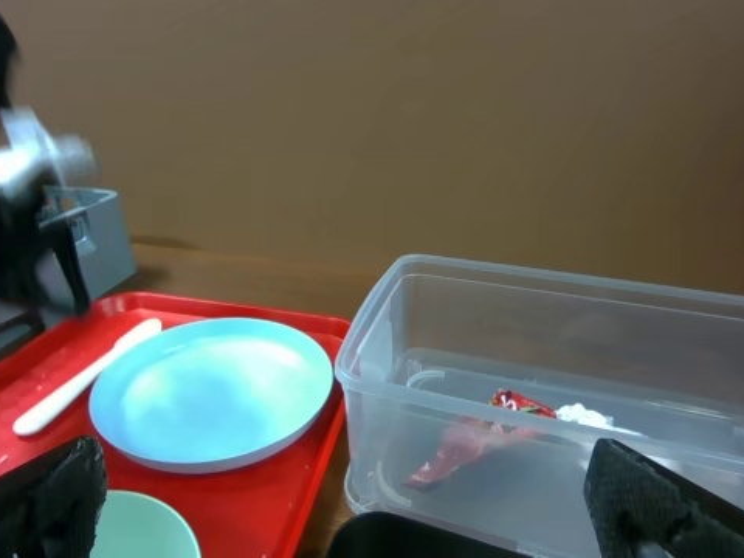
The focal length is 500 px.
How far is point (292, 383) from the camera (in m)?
0.408
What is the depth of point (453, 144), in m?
0.553
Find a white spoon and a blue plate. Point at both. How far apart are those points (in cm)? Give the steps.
White spoon: pixel (42, 413), depth ≈ 37.3 cm
Blue plate: pixel (211, 396), depth ≈ 39.8 cm
Offset across the image ≈ 12.0 cm
Depth offset = 39.8 - 37.3 = 2.5 cm
Total distance = √(offset across the image² + depth offset²) = √(12.0² + 2.5²) = 12.3 cm
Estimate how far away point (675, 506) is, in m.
0.070
